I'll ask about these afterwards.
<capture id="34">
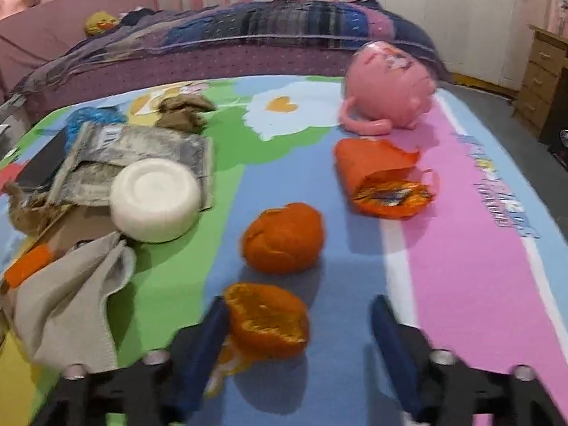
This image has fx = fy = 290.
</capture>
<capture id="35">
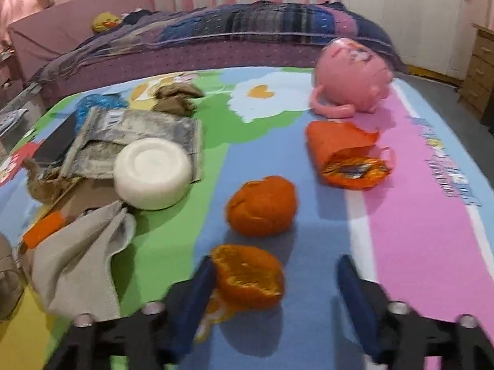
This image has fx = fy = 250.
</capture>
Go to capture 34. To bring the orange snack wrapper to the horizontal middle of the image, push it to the left.
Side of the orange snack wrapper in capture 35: right.
